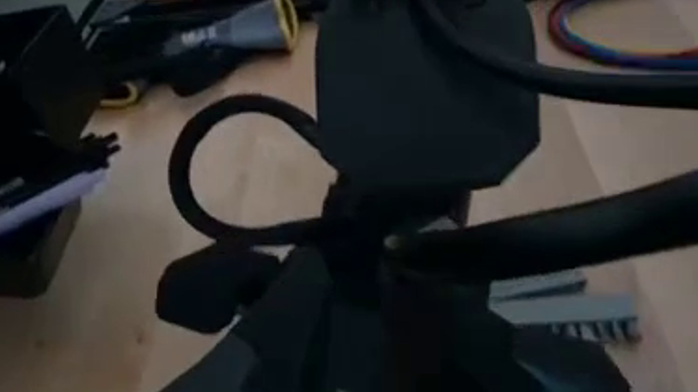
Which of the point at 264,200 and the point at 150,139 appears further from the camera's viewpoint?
the point at 150,139

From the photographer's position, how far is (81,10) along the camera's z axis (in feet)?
8.71

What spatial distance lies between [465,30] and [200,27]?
0.54 meters

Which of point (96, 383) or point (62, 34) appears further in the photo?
point (62, 34)

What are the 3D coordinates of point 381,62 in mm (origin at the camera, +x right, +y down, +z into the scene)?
(9, -37, 167)

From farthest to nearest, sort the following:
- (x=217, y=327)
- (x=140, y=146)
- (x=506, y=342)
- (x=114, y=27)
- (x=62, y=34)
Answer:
(x=114, y=27) → (x=140, y=146) → (x=62, y=34) → (x=217, y=327) → (x=506, y=342)

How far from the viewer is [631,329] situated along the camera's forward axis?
0.35 meters

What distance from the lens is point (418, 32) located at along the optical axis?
0.17 m

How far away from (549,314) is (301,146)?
0.797ft

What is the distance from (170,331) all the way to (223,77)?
302mm

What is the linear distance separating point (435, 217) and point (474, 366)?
0.461ft

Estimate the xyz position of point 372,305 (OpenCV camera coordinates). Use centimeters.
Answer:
(0.7, 3.4, 18.9)

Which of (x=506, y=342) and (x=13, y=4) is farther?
(x=13, y=4)

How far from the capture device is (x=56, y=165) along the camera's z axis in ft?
1.18

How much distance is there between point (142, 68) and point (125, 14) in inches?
5.91

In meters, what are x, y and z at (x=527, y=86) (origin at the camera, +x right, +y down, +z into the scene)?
(0.044, -0.027, 0.153)

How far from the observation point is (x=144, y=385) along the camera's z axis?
36.1 centimetres

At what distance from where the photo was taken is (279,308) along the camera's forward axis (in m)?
0.08

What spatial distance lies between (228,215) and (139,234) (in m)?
0.07

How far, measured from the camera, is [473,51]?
0.519 feet

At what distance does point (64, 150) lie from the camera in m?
0.36

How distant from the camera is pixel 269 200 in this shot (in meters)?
0.47

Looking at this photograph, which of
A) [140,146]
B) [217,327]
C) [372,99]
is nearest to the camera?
[372,99]
